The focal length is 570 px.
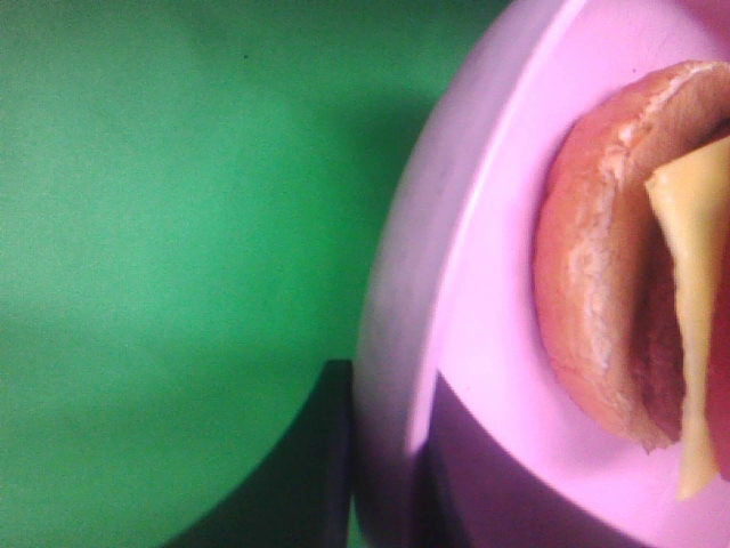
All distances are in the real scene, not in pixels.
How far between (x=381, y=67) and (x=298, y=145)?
51 mm

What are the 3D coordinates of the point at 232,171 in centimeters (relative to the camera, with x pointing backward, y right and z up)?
(-19.2, -4.5, 2.8)

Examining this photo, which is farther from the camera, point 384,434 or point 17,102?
point 17,102

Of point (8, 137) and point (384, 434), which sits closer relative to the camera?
point (384, 434)

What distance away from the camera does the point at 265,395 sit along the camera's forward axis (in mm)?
207

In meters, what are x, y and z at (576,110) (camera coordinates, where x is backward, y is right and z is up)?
(-0.142, 0.052, 0.035)

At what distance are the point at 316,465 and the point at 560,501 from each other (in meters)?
0.032

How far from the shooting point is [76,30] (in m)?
0.161

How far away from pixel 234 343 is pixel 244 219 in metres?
0.043

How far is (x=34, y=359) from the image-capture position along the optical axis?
159 mm

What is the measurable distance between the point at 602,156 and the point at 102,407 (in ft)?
0.506

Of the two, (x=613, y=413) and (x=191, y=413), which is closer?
(x=613, y=413)

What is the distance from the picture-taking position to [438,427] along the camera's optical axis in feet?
0.293

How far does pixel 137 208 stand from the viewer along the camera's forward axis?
6.83 inches

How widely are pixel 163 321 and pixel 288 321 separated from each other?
46 mm

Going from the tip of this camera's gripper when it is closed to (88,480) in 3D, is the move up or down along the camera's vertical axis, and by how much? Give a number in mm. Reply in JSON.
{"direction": "down", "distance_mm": 27}

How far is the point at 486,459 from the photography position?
0.080 m

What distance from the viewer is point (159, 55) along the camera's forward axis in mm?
176

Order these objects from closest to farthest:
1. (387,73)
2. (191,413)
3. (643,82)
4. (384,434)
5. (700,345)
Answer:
(384,434) < (700,345) < (643,82) < (191,413) < (387,73)

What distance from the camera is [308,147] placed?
0.690ft

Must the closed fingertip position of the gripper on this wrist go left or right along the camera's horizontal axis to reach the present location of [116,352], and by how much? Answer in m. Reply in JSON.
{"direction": "left", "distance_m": 0.080}

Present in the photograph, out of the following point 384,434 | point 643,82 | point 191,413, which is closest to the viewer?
point 384,434

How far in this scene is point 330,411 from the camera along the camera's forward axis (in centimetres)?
9.4

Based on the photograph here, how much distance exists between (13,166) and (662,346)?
0.170 meters

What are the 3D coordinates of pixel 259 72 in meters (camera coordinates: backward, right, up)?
(-0.197, -0.036, 0.062)

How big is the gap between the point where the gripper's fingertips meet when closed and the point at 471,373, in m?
0.030

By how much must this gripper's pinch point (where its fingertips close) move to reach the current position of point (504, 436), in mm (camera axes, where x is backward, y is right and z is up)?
(-27, 30, -7)
